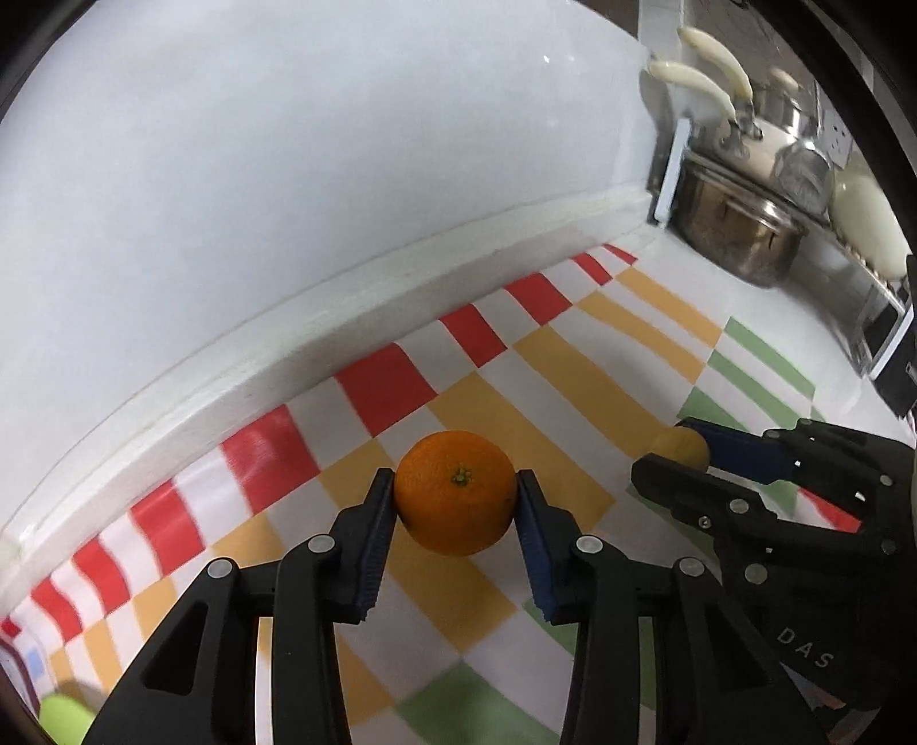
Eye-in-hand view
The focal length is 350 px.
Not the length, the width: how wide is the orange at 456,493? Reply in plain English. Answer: In reality, the orange at 456,493 is 3.9cm wide.
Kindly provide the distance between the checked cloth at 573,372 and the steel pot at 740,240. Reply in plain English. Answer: Straight-line distance, the checked cloth at 573,372 to the steel pot at 740,240: 33.5cm.
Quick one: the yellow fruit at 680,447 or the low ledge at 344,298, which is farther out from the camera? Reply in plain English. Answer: Comparing the low ledge at 344,298 with the yellow fruit at 680,447, the object at greater depth is the low ledge.
